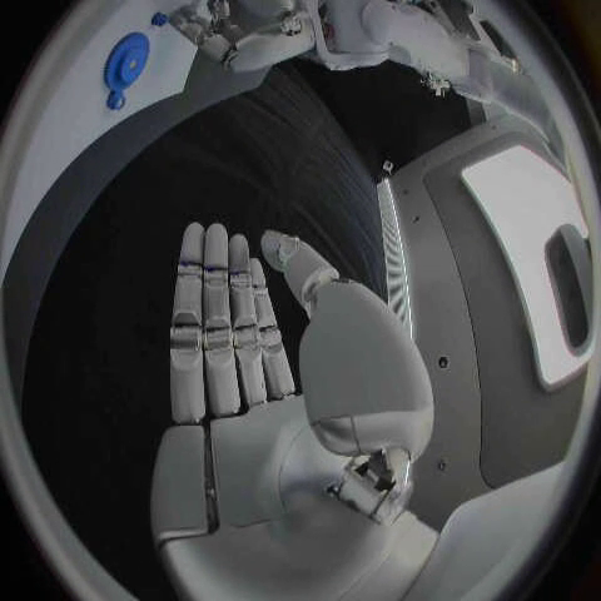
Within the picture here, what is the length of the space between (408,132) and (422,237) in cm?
151.5

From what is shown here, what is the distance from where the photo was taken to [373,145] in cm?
220.1

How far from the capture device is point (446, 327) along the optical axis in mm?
1103

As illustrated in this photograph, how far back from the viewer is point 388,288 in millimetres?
1818

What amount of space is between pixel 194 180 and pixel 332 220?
3.098 ft

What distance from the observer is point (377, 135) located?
202.6 cm

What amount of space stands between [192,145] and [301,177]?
0.70 m

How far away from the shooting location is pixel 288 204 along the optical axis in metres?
0.88

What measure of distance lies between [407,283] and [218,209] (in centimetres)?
185.6

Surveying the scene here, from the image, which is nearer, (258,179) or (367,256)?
(258,179)

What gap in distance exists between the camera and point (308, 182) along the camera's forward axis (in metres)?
1.07

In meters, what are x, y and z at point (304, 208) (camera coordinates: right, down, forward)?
(0.045, -0.445, 0.978)

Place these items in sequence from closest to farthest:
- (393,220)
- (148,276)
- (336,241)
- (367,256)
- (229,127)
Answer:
(148,276) < (229,127) < (336,241) < (367,256) < (393,220)

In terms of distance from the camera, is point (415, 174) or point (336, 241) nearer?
point (336, 241)

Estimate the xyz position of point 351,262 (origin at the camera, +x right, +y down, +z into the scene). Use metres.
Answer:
(0.426, -0.229, 1.278)

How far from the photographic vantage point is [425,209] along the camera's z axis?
162.9cm

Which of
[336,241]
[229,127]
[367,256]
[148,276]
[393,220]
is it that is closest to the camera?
[148,276]

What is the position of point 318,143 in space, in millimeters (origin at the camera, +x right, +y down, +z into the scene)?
(201, -1186, 1332)

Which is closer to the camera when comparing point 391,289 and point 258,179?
point 258,179

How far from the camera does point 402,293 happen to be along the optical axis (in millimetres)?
1628

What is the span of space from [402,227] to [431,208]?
1.465 feet

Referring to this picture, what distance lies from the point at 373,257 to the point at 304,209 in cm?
106.9

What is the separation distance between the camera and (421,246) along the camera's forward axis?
1.57m
